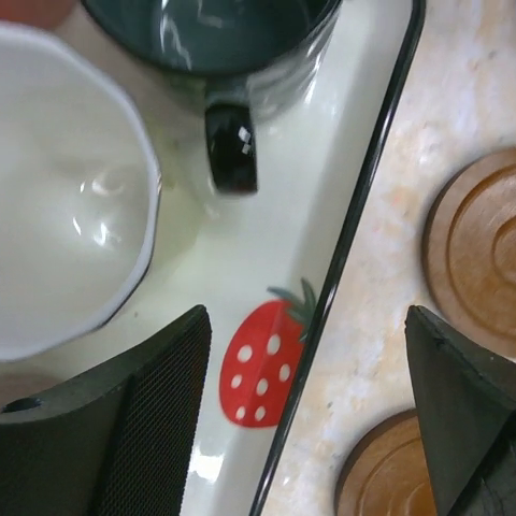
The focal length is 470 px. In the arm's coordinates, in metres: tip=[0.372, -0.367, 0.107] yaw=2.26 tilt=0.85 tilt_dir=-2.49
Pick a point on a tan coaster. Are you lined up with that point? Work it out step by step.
Tan coaster: at (384, 478)
Spot straight below the gripper: (302, 293)
Offset right in the image ≈ 0.043 m
Offset up in the image ≈ -0.096 m
Image right, in the arm's axes = (cos(yaw), sin(yaw)) = (cos(2.26), sin(2.26)) = (-0.636, 0.772)
Image up, in the arm's axes = (-sin(yaw), cos(yaw)) = (-0.772, -0.636)
Move = offset right * image right + offset up * image up = 0.043 * (-0.636, 0.772) + (-0.096) * (-0.772, -0.636) = (0.047, 0.094) m
New position = tip + move = (0.372, -0.367) + (0.047, 0.094) = (0.419, -0.273) m
Distance to move = sqrt(0.047^2 + 0.094^2) = 0.105 m
Lined up (within 0.02 m)? 0.105 >= 0.02, so no
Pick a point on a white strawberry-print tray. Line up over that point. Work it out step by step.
White strawberry-print tray: at (254, 268)
Spot straight below the gripper: (302, 293)
Offset right in the image ≈ -0.024 m
Offset up in the image ≈ 0.013 m
Image right, in the arm's axes = (cos(yaw), sin(yaw)) = (cos(2.26), sin(2.26)) = (-0.636, 0.772)
Image up, in the arm's axes = (-sin(yaw), cos(yaw)) = (-0.772, -0.636)
Move = offset right * image right + offset up * image up = -0.024 * (-0.636, 0.772) + 0.013 * (-0.772, -0.636) = (0.005, -0.027) m
New position = tip + move = (0.372, -0.367) + (0.005, -0.027) = (0.377, -0.394) m
Distance to move = sqrt(0.005^2 + (-0.027)^2) = 0.027 m
Lined up to begin with (within 0.02 m)? 0.027 >= 0.02, so no
